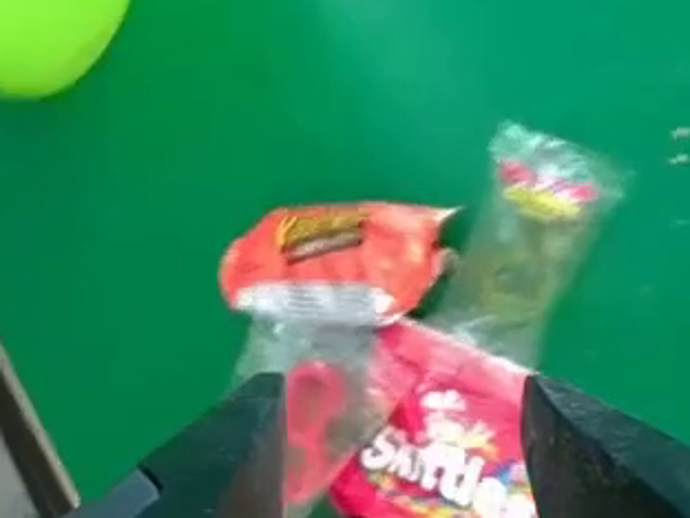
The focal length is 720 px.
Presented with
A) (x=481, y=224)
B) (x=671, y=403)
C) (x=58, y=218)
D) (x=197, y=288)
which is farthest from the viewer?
(x=58, y=218)

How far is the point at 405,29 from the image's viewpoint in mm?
230

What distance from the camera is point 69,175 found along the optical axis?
297 mm

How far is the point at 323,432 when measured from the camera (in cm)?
21.3

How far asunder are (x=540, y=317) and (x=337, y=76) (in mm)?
103

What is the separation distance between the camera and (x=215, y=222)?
260 mm

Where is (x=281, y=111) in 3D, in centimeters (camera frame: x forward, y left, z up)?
(25.0, 2.1, 5.0)

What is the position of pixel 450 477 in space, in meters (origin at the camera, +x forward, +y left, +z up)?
(0.197, -0.029, -0.060)

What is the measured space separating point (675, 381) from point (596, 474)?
4.85 inches

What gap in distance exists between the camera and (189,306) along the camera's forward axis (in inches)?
10.36

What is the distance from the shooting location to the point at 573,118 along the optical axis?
0.669 feet

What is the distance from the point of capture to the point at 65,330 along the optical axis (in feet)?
0.960

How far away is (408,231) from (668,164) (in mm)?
72

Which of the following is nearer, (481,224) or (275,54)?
(481,224)

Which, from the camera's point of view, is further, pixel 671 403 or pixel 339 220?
pixel 339 220

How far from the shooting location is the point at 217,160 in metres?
0.261

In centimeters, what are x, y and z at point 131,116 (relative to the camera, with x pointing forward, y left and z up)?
(28.3, 8.2, 5.5)

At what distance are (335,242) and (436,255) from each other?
32mm

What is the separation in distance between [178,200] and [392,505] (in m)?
0.136

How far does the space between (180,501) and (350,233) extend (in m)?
0.154

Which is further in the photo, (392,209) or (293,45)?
(293,45)

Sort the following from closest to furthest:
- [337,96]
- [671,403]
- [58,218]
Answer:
[671,403]
[337,96]
[58,218]

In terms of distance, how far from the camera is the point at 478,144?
216 mm
